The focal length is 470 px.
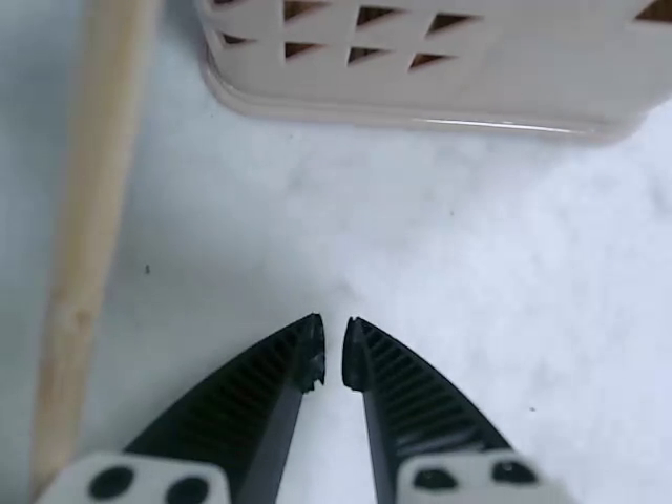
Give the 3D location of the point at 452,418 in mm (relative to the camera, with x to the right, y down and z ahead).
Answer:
(20, 32, 93)

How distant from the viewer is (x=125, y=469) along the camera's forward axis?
0.076 m

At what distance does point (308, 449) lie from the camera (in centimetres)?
15.6

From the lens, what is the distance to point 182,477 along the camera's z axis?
75mm

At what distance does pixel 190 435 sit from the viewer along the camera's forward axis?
3.46 inches

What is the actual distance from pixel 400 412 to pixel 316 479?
0.077 metres

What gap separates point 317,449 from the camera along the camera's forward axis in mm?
157

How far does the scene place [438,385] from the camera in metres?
0.102

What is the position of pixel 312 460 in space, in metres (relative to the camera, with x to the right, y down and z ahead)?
(-0.012, 0.068, 0.156)

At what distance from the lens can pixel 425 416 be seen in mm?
93

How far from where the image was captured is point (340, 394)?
0.159 metres

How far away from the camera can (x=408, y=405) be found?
9.6 centimetres

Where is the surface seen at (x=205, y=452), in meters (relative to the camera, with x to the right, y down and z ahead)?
(-0.025, 0.035, 0.084)
